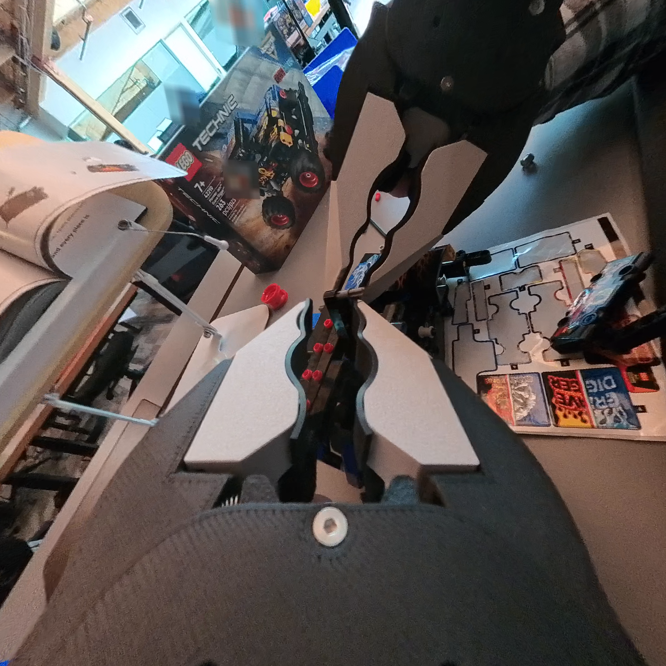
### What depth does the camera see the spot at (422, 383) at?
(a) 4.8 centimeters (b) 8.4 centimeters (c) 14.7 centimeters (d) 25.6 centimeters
(b)

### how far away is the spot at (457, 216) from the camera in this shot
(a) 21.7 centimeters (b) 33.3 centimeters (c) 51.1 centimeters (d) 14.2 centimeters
(d)

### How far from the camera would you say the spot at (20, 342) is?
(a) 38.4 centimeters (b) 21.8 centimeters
(b)

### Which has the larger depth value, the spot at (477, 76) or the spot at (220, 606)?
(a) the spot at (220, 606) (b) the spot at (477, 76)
(b)

